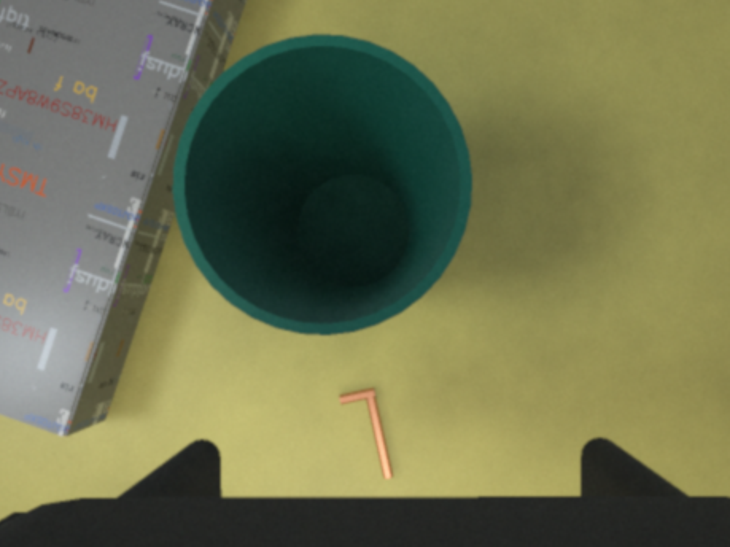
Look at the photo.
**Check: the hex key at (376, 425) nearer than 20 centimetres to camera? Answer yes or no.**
no

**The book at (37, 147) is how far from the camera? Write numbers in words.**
twenty-three centimetres

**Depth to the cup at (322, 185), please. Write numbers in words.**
twenty-five centimetres

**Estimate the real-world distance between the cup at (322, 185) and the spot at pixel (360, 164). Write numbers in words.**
two centimetres

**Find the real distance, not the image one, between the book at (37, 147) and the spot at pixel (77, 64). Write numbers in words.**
four centimetres

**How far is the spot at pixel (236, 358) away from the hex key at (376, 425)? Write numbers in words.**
seven centimetres

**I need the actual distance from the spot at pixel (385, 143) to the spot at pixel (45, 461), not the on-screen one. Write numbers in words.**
twenty centimetres

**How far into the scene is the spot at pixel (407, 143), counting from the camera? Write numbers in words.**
eighteen centimetres

